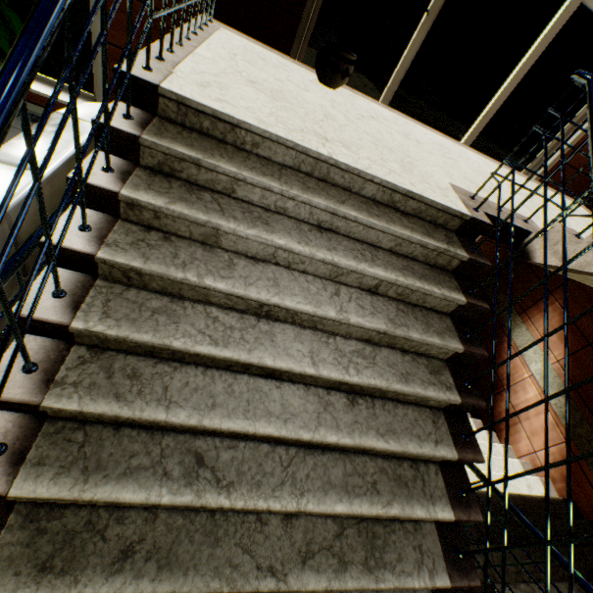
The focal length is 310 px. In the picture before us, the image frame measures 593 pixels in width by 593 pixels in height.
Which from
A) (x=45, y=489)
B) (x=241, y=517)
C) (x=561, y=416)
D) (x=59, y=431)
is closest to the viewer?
(x=45, y=489)

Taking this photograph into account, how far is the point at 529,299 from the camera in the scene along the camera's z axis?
5373mm

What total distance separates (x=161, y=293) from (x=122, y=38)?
353 cm

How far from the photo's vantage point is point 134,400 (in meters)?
1.49

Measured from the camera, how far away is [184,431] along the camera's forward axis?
1.64 meters

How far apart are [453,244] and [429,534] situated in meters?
1.93

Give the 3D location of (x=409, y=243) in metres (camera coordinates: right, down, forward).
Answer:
(0.80, -0.38, 2.21)

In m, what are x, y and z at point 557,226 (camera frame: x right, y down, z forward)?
(2.15, -0.58, 2.54)

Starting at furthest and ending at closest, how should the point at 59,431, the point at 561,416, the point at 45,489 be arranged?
the point at 561,416 → the point at 59,431 → the point at 45,489

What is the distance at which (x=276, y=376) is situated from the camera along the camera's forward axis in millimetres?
1823

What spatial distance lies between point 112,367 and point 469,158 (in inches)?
170

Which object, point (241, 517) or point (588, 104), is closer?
point (241, 517)

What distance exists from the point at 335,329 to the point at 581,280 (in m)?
2.55

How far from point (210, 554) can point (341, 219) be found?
194cm

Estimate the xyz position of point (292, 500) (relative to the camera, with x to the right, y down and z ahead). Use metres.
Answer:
(-0.02, 1.04, 1.63)

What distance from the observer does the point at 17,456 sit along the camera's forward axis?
4.42ft

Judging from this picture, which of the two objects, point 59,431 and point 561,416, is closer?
point 59,431

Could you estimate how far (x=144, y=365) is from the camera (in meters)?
1.61

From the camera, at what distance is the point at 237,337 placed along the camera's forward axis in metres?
1.71

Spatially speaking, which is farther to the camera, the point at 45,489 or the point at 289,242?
the point at 289,242

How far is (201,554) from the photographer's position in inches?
59.2

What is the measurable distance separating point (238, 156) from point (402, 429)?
6.45 feet

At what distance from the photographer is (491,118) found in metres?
4.20
